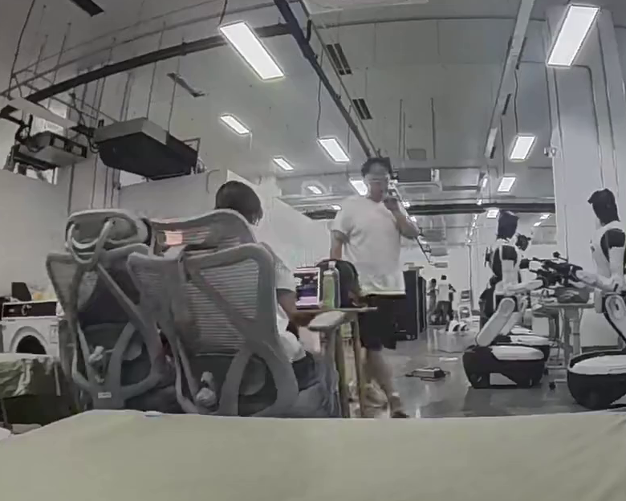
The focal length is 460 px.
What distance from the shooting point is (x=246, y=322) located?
4.481 ft

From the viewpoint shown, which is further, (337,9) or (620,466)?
(337,9)

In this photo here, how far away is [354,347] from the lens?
102.90 inches

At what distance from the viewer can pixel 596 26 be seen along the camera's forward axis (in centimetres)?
540.5

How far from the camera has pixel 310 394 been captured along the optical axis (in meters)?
1.521

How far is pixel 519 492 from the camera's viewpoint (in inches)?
21.20

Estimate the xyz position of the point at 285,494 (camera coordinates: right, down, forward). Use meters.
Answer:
(-0.058, 0.360, 0.627)

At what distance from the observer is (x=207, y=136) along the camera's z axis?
832.9cm

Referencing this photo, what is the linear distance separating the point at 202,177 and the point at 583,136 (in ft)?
19.487

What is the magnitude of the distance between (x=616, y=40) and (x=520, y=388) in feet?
18.884

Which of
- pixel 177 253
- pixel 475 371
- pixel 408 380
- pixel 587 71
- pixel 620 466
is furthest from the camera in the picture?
pixel 587 71

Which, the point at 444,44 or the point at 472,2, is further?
the point at 444,44

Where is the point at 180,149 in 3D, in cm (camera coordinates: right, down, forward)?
(-222.6, -165.5, 740.4)

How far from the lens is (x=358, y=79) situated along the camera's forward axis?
7.818m

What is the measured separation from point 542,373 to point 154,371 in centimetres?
306.5

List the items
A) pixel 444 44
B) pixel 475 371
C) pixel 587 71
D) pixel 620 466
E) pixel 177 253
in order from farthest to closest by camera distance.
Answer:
1. pixel 444 44
2. pixel 587 71
3. pixel 475 371
4. pixel 177 253
5. pixel 620 466

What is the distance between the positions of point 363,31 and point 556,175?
146.52 inches

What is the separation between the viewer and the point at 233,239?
4.459ft

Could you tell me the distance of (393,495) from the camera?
59.5 cm

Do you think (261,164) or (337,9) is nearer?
(337,9)

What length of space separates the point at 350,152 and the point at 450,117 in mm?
1990

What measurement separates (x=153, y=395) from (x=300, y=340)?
1.963 feet

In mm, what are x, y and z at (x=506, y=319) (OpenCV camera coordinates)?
(1643, 576, 3623)
